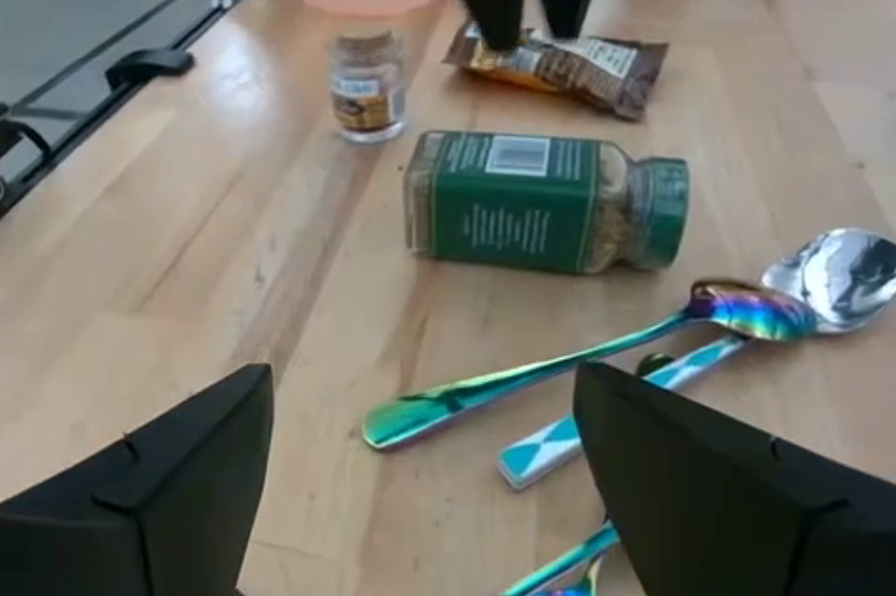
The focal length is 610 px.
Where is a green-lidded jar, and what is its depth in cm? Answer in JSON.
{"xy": [546, 203], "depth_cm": 23.2}
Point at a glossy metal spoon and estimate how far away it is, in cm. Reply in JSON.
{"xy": [758, 313], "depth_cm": 20.8}
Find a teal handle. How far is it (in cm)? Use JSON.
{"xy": [417, 413], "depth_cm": 20.3}
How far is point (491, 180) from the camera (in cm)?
23.6
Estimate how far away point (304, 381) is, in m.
0.225
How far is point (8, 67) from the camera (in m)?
2.562
